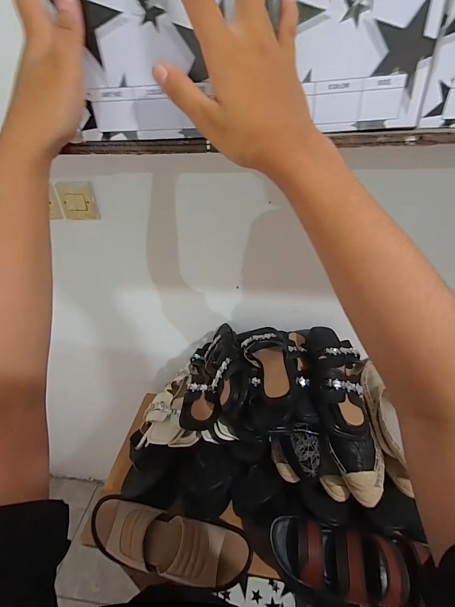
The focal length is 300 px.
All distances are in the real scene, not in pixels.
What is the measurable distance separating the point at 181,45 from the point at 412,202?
1.166m

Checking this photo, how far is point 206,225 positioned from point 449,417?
55.5cm

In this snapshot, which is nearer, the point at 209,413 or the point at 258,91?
the point at 258,91

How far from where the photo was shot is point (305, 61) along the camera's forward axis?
24.3cm

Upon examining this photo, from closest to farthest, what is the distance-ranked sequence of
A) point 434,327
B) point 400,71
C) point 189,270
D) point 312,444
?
point 434,327, point 400,71, point 312,444, point 189,270

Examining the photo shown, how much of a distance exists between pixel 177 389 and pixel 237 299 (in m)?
0.279

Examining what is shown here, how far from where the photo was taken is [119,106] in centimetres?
25.1

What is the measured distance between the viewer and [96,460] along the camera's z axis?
1114 mm

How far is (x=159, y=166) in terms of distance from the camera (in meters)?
0.589

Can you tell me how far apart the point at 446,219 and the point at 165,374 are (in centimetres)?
115.6

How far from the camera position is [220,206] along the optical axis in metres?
0.622

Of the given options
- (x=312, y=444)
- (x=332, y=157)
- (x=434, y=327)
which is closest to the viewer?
(x=434, y=327)

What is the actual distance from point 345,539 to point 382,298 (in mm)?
564

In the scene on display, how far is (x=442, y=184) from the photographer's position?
105.3cm

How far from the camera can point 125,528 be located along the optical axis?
61.6 cm

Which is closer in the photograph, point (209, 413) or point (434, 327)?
point (434, 327)

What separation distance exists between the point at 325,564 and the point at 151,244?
71.2 centimetres

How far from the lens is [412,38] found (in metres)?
0.229

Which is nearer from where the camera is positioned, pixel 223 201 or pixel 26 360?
pixel 26 360

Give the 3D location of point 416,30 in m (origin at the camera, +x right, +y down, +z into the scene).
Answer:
(0.144, -0.208, 0.227)

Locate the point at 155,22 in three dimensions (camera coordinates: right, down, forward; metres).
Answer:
(-0.053, -0.204, 0.217)

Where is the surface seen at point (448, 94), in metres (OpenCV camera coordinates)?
(0.186, -0.176, 0.251)

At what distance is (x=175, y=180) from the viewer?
0.600m
